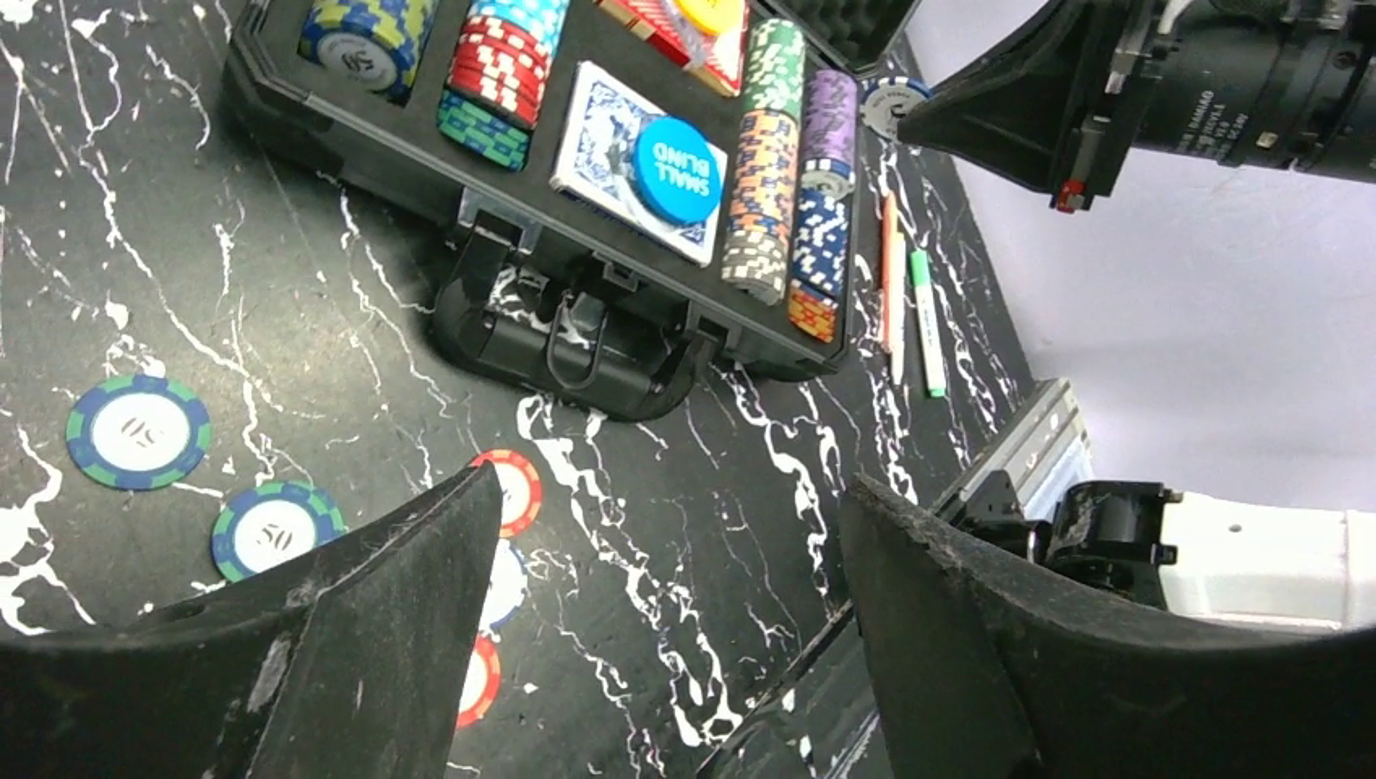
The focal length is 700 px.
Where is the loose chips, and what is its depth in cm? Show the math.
Pixel: (140, 434)
Opposite edges: (137, 375), (137, 490)
Size in the image = 490 - 375 = 115 px
Actual size ≈ 4.0 cm
Distance = focal length · actual size / size in the image = 700 · 4.0 / 115 = 24.3 cm
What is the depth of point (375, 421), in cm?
29.2
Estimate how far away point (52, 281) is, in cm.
23.2
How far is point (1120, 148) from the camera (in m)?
0.269
